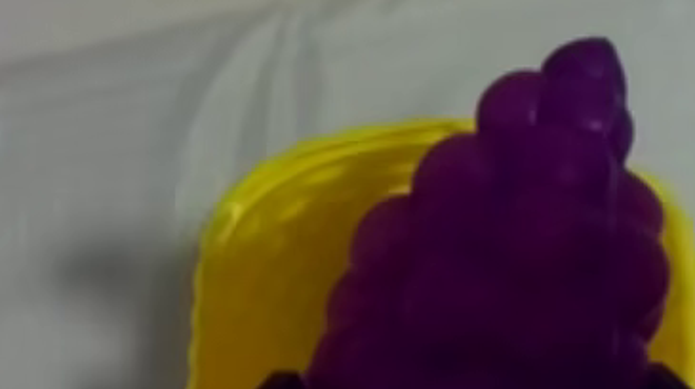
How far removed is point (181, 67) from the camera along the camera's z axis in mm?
462

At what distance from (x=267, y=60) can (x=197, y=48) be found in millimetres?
52

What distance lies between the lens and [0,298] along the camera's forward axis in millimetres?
454

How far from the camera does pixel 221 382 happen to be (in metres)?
0.293

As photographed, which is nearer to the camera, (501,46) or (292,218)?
(292,218)

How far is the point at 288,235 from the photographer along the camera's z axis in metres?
0.312

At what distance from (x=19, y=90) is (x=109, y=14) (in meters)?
0.097

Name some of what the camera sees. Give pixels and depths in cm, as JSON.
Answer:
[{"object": "yellow basket", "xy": [246, 285], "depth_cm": 30.4}]

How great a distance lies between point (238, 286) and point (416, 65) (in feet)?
0.600

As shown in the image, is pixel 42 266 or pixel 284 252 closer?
pixel 284 252

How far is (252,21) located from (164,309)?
18.5 centimetres

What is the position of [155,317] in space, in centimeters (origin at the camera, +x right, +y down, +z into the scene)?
(-11.4, 7.1, 42.0)

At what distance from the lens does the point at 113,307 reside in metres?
0.429

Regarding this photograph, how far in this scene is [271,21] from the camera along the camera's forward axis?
45.4 centimetres

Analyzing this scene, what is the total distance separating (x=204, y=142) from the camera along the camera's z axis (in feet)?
1.452

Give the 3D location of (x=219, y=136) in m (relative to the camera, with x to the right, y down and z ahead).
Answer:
(-0.077, -0.035, 0.441)

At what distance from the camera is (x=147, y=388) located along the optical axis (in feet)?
1.346
